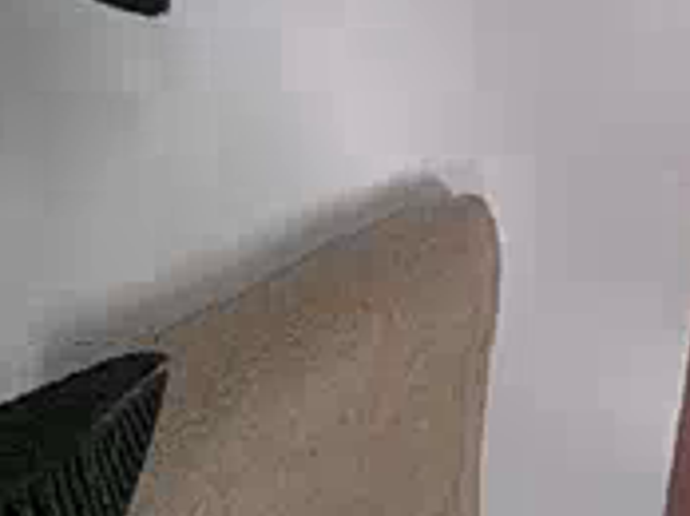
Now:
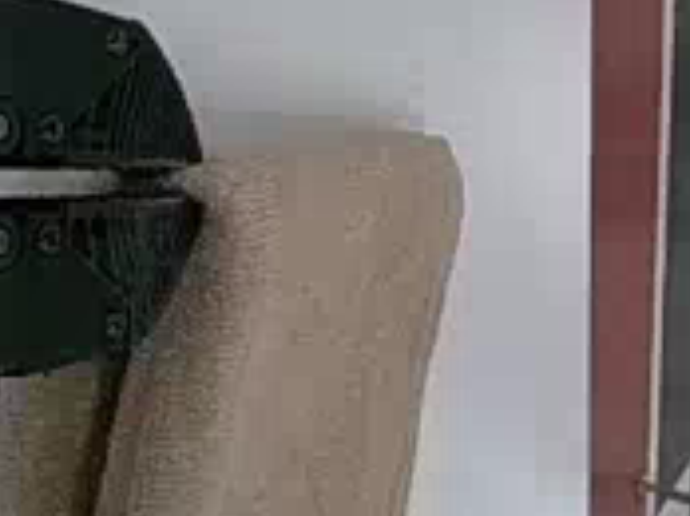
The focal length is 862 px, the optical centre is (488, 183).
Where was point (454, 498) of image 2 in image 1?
[547, 285]
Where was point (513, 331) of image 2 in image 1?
[630, 134]
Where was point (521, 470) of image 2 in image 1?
[620, 275]
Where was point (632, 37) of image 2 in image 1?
out of view
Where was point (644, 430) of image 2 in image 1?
out of view
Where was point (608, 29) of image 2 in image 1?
out of view
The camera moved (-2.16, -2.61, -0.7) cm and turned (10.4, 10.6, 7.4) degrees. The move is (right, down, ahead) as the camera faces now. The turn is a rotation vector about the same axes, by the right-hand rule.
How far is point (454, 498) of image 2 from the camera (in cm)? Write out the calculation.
Same point in image 1: (547, 285)
Lens distortion: small
Without the rotation = (547, 285) rotated by (-10.4, -10.6, -7.4) degrees = (410, 451)
Parallax in y = 451 - 498 = -47 px
Pixels from centre = 451 - 183 = 268 px
Depth = (focal length · move down - pixels from centre · move ahead) / parallax = (862 · (-2.61) - 268 · (-0.7)) / (-47) = (-2249.82 - (-187.6)) / (-47) = -2062.22 / (-47) = 43.9 cm
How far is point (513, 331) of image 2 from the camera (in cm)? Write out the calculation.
Same point in image 1: (630, 134)
Lens distortion: small
Without the rotation = (630, 134) rotated by (-10.4, -10.6, -7.4) degrees = (472, 283)
Parallax in y = 283 - 331 = -48 px
Pixels from centre = 283 - 183 = 100 px
Depth = (focal length · move down - pixels from centre · move ahead) / parallax = (862 · (-2.61) - 100 · (-0.7)) / (-48) = (-2249.82 - (-70)) / (-48) = -2179.82 / (-48) = 45.4 cm
